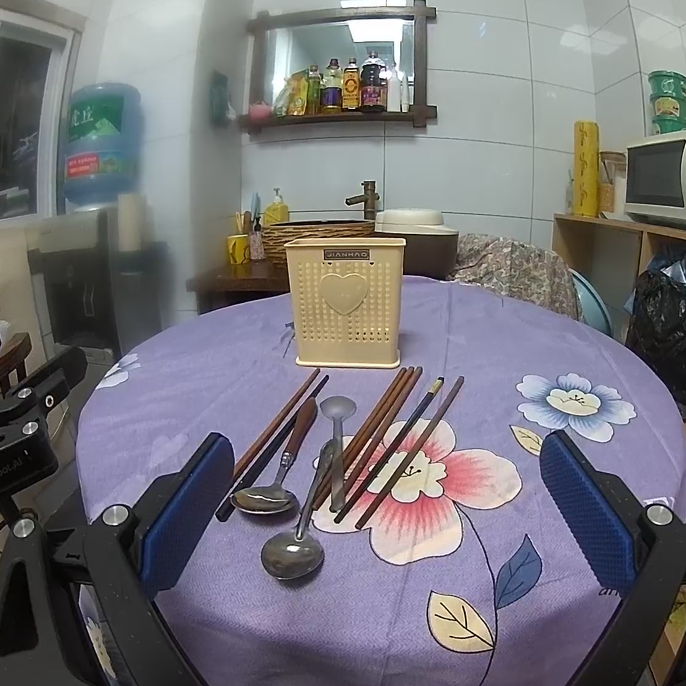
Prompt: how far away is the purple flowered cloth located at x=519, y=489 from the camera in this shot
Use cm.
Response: The purple flowered cloth located at x=519, y=489 sits about 26.1 cm away.

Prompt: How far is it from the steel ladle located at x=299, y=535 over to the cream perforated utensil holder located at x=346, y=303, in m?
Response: It comes to 0.286 m.

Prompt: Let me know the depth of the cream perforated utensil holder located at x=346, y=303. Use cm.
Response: 44.8 cm or so.

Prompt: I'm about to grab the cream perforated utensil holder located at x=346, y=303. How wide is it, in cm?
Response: Maybe 13.1 cm.

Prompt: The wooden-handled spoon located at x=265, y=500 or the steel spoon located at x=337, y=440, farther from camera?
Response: I'd go with the steel spoon.

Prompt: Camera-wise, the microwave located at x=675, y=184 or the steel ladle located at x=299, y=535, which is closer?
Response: It's the steel ladle.

